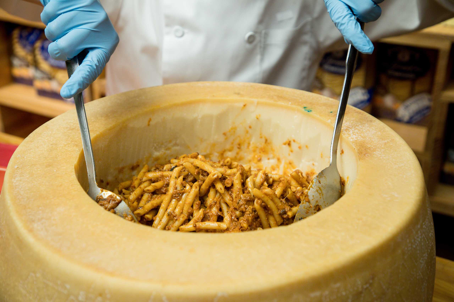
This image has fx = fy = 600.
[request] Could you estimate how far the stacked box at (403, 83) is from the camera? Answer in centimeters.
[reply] About 130 cm
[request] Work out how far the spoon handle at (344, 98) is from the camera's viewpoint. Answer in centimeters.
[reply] About 66 cm
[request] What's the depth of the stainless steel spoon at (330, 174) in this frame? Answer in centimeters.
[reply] About 68 cm
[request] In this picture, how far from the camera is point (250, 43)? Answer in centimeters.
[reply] About 94 cm
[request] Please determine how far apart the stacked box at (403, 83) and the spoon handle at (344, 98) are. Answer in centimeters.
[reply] About 69 cm
